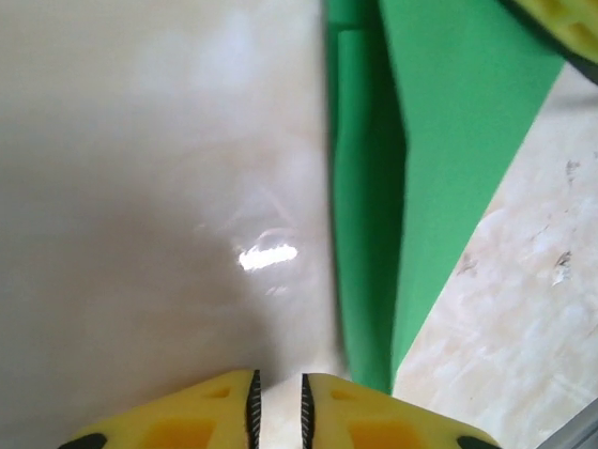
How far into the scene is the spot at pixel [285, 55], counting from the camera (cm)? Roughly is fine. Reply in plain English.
Close to 8 centimeters.
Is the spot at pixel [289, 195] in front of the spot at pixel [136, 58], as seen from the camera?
no
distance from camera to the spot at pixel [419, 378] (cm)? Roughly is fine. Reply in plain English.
Estimated at 13 centimeters.
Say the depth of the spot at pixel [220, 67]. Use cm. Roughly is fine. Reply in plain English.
That's 7 centimeters.
